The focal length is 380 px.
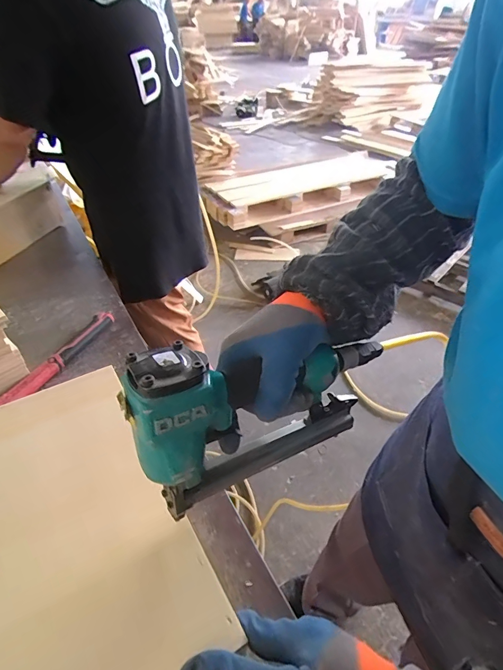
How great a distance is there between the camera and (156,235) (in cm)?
122.0

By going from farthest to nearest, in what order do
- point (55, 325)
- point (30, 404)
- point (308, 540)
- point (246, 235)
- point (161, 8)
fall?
point (246, 235) → point (308, 540) → point (161, 8) → point (55, 325) → point (30, 404)

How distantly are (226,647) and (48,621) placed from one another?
0.143 metres

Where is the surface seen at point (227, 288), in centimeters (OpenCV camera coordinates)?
(-13.9, -27.2, 225.6)

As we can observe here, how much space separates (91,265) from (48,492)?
2.595 feet

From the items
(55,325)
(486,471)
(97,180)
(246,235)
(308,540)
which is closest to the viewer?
(486,471)

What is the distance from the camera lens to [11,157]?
92.6cm

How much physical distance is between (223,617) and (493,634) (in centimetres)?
29.3

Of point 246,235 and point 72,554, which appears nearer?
point 72,554

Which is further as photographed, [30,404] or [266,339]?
[30,404]

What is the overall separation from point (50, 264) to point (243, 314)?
112.8cm

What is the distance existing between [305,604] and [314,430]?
0.872 m

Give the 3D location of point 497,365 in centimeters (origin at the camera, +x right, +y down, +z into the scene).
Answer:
(16.3, 2.1, 25.4)

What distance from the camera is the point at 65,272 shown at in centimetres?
100.1

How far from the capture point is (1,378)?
61.4 centimetres

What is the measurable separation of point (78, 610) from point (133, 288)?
2.837 ft

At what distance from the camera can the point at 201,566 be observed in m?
0.333

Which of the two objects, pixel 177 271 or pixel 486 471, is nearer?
pixel 486 471

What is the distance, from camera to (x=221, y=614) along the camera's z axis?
305mm

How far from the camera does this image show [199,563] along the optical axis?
334 millimetres

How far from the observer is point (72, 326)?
2.568ft

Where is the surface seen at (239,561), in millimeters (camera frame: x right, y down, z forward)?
(-15, 265, 449)

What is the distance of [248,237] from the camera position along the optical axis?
8.491ft
